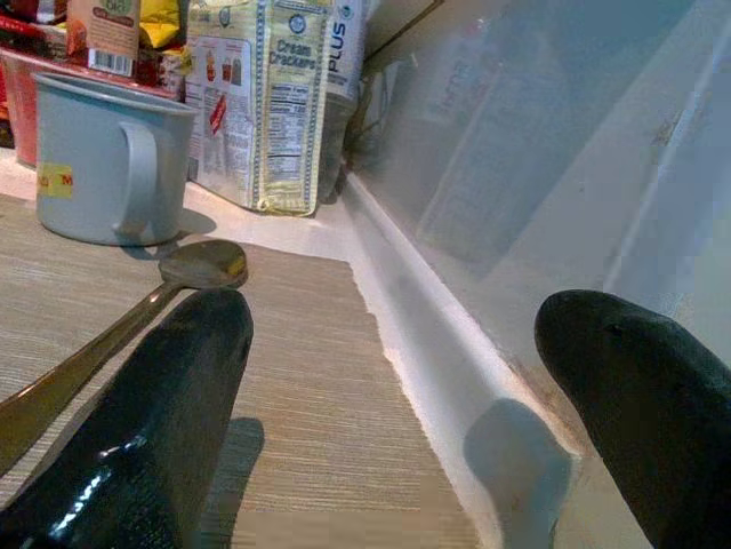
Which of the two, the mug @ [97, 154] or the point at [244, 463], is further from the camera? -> mug @ [97, 154]
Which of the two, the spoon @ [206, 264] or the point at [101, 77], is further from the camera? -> point at [101, 77]
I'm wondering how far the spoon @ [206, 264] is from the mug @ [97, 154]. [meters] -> 0.076
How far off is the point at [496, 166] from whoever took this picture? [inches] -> 7.7
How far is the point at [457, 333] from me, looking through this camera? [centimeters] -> 18.1
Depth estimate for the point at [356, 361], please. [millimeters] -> 200
